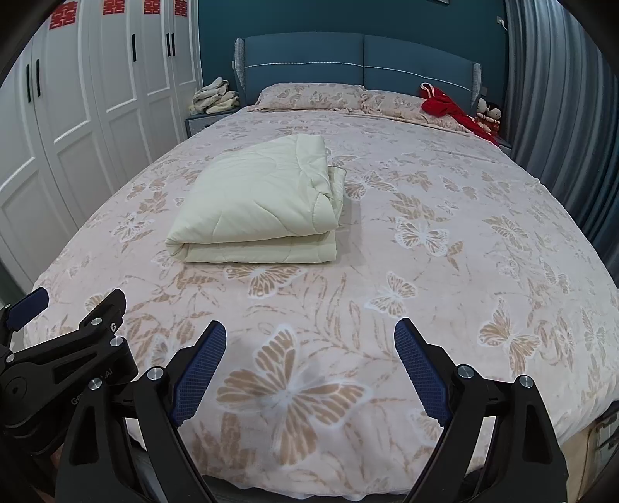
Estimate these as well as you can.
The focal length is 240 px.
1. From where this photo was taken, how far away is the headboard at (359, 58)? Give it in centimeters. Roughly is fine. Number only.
127
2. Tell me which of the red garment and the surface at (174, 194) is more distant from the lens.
red garment
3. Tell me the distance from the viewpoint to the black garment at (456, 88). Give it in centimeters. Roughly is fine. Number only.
not in the image
